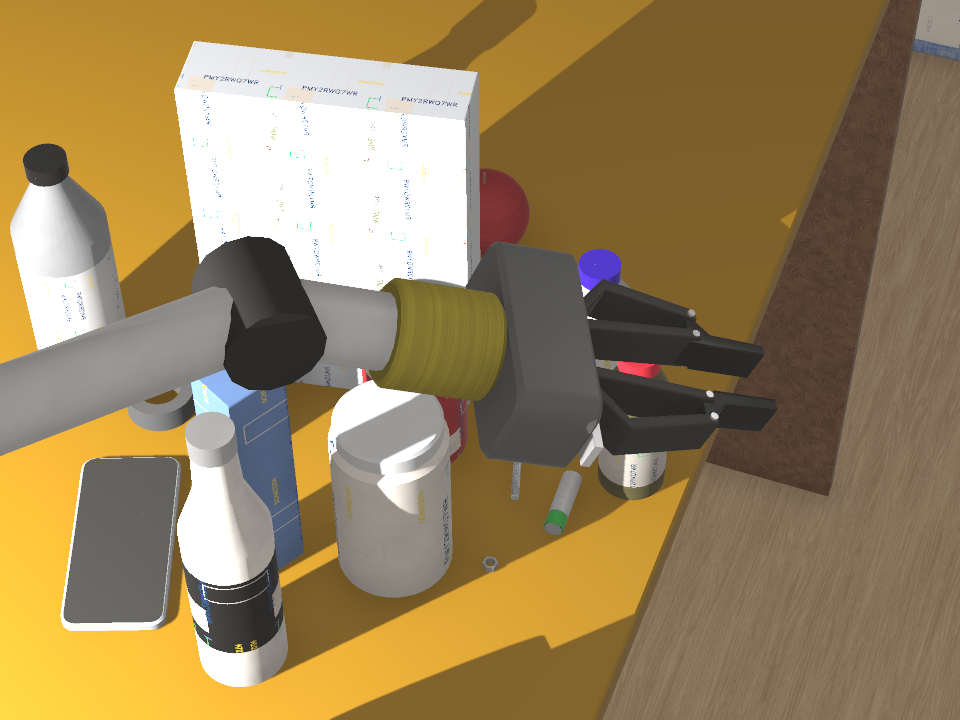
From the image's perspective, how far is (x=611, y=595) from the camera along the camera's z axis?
1.482m

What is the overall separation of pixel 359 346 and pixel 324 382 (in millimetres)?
487

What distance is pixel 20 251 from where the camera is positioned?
4.966ft

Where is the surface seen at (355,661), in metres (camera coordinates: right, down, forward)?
(-0.084, 0.204, 1.447)

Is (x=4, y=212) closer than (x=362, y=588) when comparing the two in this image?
No

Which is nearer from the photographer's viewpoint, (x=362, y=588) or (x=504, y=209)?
(x=362, y=588)

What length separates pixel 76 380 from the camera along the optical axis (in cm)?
105.2

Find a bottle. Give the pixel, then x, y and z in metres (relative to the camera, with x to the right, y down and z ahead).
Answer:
(230, 561), at (-0.155, 0.125, 1.331)

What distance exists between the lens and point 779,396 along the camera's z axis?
2.617 m

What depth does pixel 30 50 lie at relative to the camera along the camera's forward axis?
1879 mm

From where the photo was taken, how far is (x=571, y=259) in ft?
3.919

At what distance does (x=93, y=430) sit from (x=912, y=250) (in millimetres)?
1697

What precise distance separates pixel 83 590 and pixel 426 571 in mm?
238

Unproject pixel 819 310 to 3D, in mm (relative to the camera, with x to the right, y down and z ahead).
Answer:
(395, -58, 2487)

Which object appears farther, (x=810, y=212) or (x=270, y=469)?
(x=810, y=212)

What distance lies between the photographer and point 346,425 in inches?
54.75

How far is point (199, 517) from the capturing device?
131.9cm

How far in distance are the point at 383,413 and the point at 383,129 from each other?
0.614 ft
